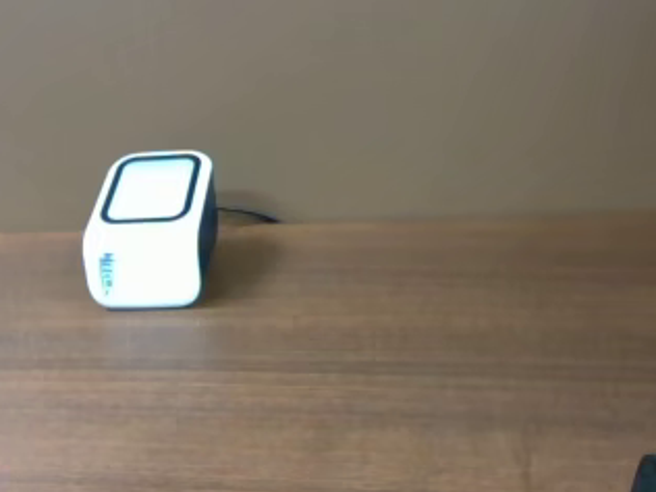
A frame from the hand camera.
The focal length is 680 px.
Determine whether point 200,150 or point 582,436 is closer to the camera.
Point 582,436

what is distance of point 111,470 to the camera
35.9 centimetres

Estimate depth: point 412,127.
59.1 centimetres

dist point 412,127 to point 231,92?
16.1 centimetres

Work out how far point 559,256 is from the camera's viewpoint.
54.5 centimetres

